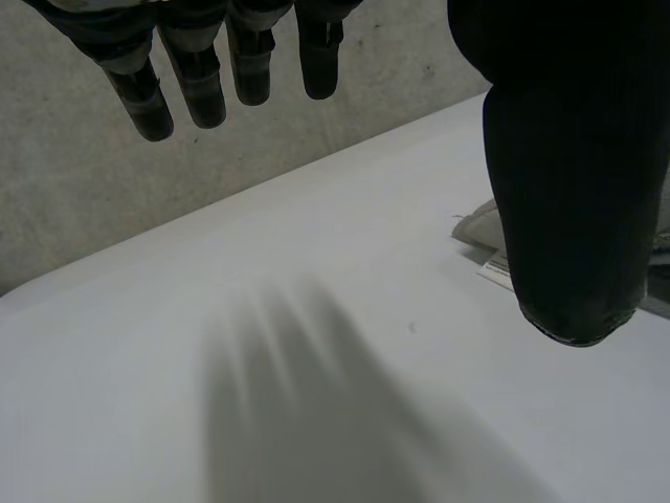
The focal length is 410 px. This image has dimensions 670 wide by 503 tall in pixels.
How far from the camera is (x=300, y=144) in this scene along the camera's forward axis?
681 millimetres

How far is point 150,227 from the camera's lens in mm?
638

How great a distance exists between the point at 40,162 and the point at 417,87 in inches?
23.55

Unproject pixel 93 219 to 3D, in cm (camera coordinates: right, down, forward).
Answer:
(-36.1, -5.3, 60.9)

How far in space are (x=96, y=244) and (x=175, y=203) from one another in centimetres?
13.1

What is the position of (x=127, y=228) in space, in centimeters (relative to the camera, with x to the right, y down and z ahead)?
(-32.1, -4.0, 62.9)

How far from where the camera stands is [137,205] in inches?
24.56

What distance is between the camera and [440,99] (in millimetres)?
742

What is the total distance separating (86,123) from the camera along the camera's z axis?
568 mm

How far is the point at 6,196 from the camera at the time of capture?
0.564 m

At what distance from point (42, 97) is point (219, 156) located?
0.780ft

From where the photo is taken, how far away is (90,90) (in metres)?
0.558

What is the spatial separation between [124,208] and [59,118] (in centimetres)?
14.3

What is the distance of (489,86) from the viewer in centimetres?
77.0

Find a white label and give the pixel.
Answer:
(497, 275)
